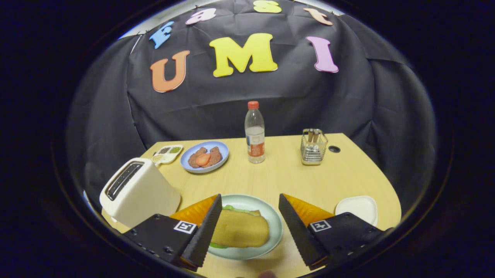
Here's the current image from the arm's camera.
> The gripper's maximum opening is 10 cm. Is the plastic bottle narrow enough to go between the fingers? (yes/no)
Yes.
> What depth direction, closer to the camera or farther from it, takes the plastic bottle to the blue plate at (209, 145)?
Farther.
